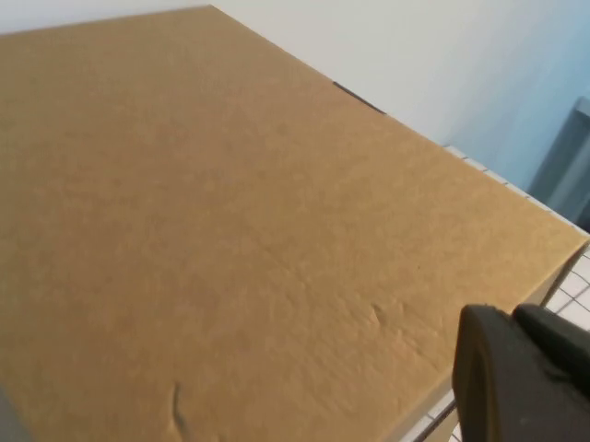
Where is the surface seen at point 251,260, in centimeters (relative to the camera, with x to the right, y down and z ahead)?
(-1.8, 1.5, 25.9)

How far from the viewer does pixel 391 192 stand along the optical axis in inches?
12.38

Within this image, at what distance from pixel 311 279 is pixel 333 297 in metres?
0.01

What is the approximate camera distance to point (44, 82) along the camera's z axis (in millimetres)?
340

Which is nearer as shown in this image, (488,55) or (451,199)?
(451,199)

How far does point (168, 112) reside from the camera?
335 mm

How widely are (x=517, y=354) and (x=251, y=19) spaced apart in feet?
1.61

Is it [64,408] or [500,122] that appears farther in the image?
[500,122]

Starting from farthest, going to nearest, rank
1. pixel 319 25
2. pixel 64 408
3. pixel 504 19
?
pixel 504 19 → pixel 319 25 → pixel 64 408

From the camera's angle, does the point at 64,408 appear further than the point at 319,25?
No

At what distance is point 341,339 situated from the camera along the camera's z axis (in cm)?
22.7

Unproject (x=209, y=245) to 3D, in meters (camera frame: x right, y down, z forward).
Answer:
(-0.037, 0.008, 0.262)

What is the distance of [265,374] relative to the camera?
208 mm

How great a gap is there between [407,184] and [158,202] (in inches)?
5.55

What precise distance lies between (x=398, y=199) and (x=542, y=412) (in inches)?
9.52

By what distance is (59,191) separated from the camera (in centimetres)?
26.8

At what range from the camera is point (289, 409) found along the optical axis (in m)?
0.20

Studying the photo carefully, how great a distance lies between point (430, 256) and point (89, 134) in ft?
0.63

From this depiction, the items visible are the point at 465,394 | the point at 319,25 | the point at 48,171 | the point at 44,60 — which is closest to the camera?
the point at 465,394

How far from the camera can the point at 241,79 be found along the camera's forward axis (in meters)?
0.38

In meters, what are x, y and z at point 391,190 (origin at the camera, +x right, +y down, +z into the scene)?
(0.058, -0.022, 0.316)

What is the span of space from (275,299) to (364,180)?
109 millimetres

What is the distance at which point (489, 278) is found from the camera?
266 mm
